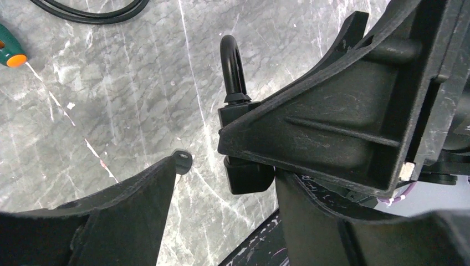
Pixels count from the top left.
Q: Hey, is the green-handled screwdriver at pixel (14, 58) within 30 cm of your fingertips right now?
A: Yes
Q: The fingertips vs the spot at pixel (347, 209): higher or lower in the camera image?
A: Higher
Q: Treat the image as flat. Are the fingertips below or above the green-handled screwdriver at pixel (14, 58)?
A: Below
